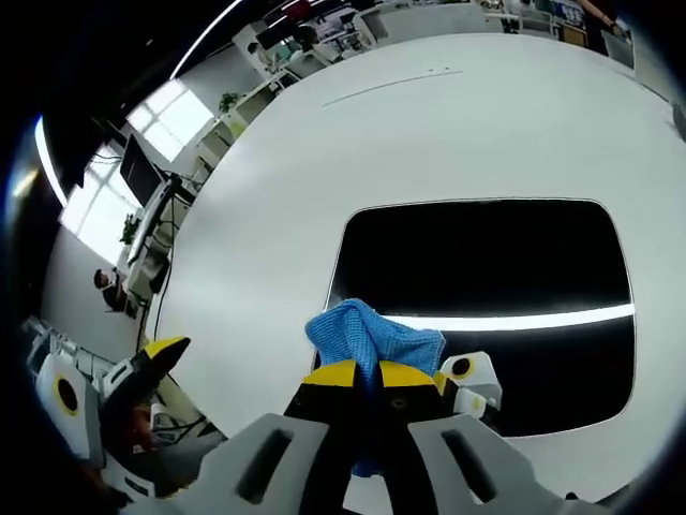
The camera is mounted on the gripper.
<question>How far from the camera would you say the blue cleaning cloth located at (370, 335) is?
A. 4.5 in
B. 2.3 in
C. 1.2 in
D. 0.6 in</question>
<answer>A</answer>
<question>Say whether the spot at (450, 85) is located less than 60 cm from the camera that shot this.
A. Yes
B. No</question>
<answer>A</answer>
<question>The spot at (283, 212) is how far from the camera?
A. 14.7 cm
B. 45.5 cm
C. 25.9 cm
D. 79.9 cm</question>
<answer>C</answer>
